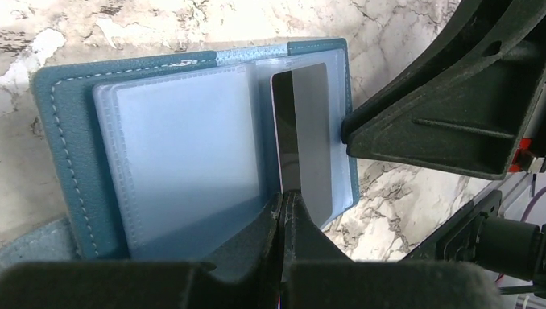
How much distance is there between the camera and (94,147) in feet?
0.357

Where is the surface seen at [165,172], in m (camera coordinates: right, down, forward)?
(-0.036, 0.006, 0.121)

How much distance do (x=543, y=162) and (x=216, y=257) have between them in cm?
17.2

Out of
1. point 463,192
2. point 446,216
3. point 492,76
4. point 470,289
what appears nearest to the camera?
point 470,289

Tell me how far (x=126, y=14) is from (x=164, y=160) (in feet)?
0.170

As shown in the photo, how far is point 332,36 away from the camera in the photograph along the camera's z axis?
196 mm

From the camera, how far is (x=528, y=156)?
166 mm

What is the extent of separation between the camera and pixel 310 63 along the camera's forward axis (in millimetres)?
166

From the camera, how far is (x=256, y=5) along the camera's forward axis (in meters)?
0.159

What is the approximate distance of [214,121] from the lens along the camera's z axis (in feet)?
0.435

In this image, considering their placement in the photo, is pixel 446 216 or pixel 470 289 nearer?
pixel 470 289

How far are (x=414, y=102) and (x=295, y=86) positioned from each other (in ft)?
0.198

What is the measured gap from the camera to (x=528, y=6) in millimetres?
142

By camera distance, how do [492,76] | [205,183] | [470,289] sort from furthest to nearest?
[492,76], [205,183], [470,289]

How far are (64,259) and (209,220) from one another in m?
0.047

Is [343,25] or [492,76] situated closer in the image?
[492,76]

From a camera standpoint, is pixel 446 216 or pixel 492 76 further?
pixel 446 216

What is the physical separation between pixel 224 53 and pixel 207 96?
20 mm

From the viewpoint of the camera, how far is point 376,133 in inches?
6.85

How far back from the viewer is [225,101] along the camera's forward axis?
0.441ft

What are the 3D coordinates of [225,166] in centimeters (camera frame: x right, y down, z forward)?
(-1.8, 0.5, 13.8)

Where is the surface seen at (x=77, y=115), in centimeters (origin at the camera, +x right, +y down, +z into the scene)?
(-5.6, -1.1, 10.5)

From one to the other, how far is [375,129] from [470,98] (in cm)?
4.8
